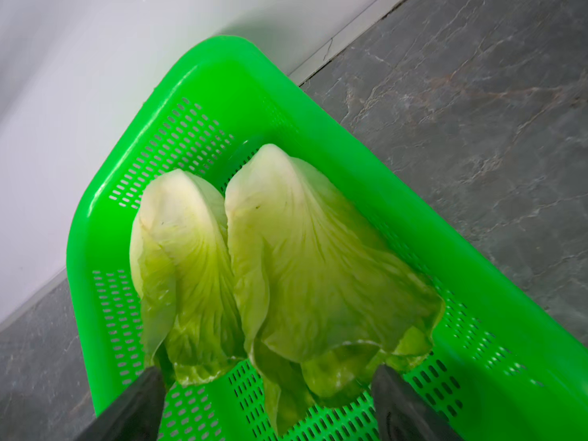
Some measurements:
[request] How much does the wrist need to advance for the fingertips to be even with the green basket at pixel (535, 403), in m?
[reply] The green basket at pixel (535, 403): 0.019 meters.
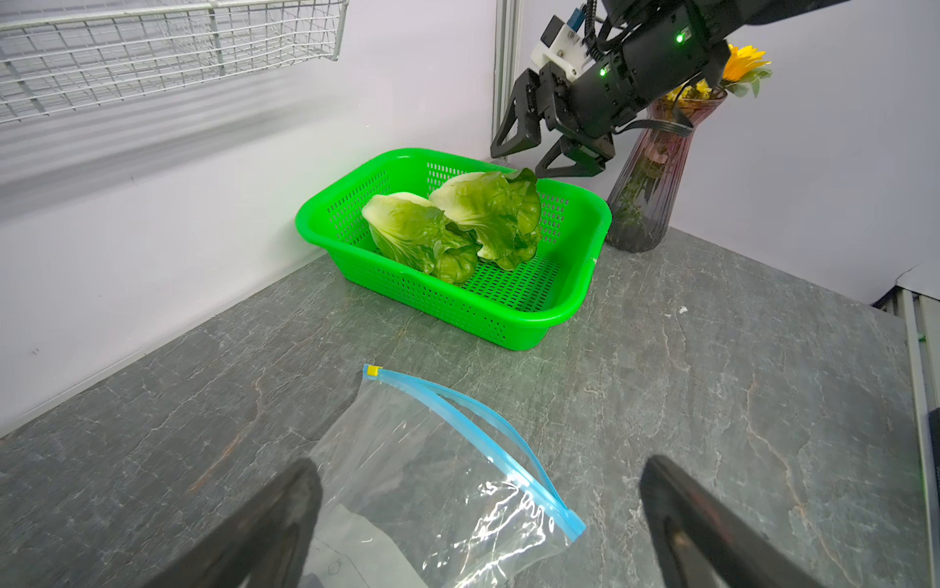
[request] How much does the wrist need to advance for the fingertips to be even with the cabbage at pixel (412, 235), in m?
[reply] The cabbage at pixel (412, 235): 0.329 meters.
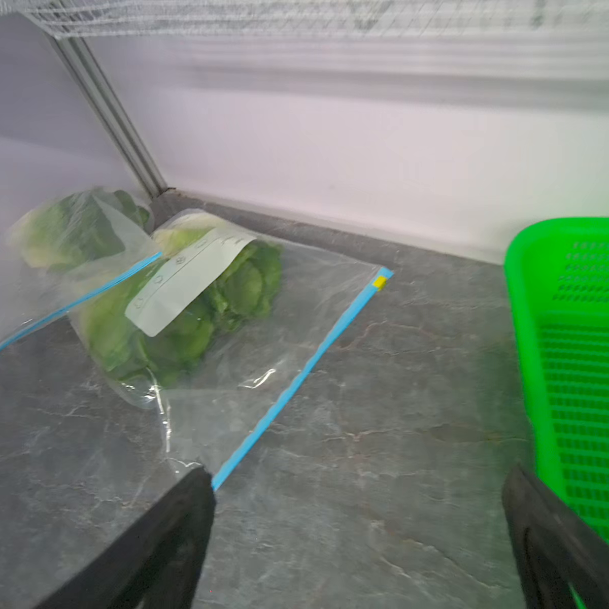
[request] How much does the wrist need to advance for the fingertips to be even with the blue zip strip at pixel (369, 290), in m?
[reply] The blue zip strip at pixel (369, 290): 0.326 meters.
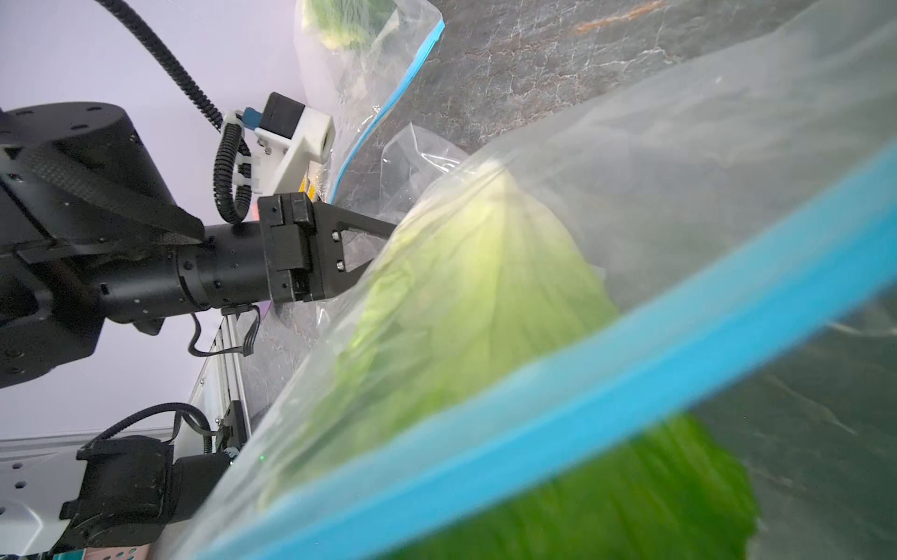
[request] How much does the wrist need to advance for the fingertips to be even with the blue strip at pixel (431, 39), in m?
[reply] The blue strip at pixel (431, 39): 0.230 meters.
